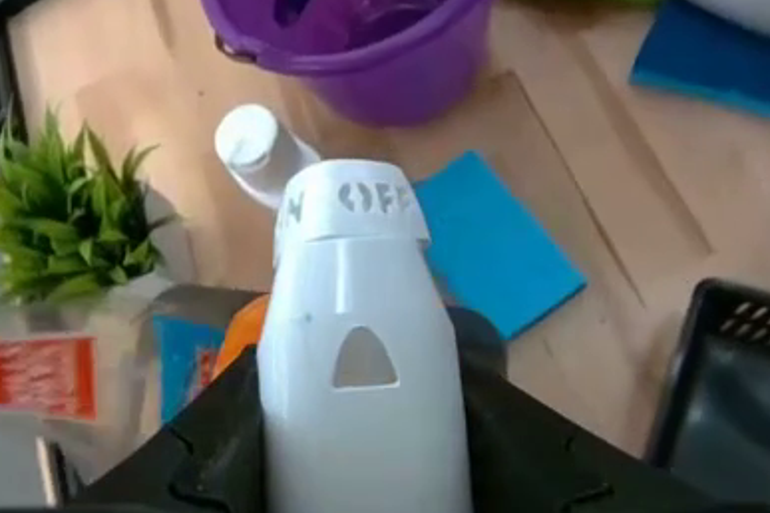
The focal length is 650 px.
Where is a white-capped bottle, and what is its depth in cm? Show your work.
Position in the image: (247, 138)
Edge pixels: (235, 180), (284, 125)
Size in pixels = √((284 − 235)² + (180 − 125)²) = 74 px
True size ≈ 2.9 cm
Depth = focal length × true size / size in pixels = 650 × 2.9 / 74 = 25.5 cm
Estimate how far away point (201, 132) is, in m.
0.48
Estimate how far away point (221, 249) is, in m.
0.45
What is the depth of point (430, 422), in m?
0.08
